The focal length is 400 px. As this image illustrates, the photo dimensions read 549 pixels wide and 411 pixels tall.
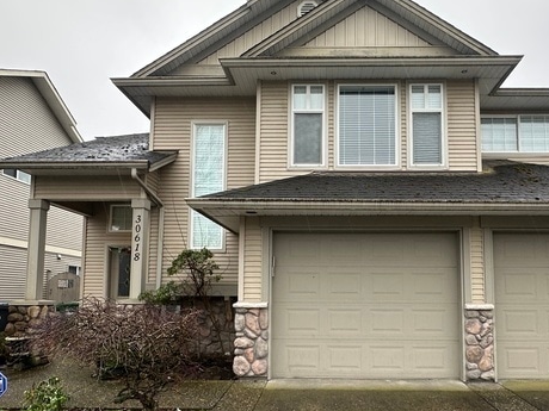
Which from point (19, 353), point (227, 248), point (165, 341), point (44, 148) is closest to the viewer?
point (165, 341)

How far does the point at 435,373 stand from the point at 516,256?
2214 millimetres

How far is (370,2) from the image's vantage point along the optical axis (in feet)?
26.0

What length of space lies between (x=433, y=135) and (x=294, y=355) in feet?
15.2

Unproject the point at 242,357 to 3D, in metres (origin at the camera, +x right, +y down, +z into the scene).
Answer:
(-0.45, 2.34, 5.82)

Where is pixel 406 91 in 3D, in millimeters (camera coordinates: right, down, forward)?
(2473, -2043, 7375)

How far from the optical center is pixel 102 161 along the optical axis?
28.2 ft

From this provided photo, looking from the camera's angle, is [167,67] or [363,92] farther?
[167,67]

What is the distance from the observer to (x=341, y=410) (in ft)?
14.2

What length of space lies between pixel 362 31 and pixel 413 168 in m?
2.82

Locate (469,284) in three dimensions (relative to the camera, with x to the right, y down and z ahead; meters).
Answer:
(2.99, 1.21, 5.59)

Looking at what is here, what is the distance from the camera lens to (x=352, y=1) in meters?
7.89

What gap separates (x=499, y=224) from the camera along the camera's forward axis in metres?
5.72

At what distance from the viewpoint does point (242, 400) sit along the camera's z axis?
191 inches

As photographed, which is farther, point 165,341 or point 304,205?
point 304,205

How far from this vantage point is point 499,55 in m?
6.74

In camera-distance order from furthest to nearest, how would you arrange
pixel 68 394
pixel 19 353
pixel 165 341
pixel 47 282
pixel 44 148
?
pixel 44 148 > pixel 47 282 > pixel 19 353 > pixel 68 394 > pixel 165 341

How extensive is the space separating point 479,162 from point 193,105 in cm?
622

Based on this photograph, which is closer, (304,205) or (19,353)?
(304,205)

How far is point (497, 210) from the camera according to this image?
17.7 feet

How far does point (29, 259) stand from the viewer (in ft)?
28.9

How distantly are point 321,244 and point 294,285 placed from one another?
2.53 ft

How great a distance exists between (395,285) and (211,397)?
10.2 feet
